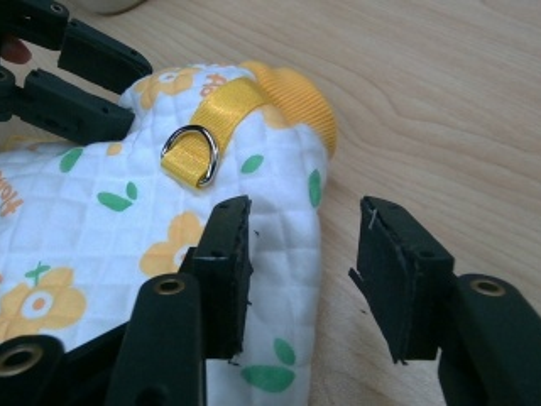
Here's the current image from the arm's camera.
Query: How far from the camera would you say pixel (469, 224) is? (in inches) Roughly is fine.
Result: Around 6 inches
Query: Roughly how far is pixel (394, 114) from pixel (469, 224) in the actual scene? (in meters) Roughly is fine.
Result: Around 0.07 meters
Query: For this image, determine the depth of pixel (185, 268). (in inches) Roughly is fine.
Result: Around 3 inches
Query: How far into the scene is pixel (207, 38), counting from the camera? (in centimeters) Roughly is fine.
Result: Around 25 centimeters
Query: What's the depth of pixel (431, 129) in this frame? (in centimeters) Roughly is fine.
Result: Around 18 centimeters
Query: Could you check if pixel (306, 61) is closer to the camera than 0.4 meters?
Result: Yes
